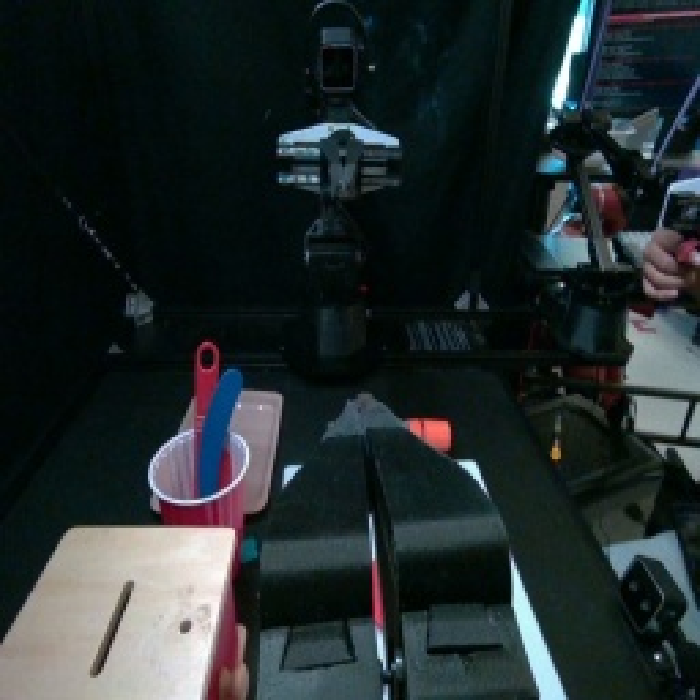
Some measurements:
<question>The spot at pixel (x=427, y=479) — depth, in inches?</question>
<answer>Roughly 3.6 inches.</answer>
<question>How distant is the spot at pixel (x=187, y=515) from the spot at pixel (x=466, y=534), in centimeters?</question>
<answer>Straight line: 35.4 centimeters.</answer>
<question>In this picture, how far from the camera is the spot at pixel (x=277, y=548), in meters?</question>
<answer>It's about 0.075 meters away.</answer>
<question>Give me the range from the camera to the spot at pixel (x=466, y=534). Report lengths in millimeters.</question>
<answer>Depth: 75 millimeters.</answer>
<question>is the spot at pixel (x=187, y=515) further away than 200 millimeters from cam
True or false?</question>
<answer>true</answer>
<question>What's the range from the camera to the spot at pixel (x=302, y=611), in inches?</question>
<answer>I'd estimate 2.8 inches.</answer>
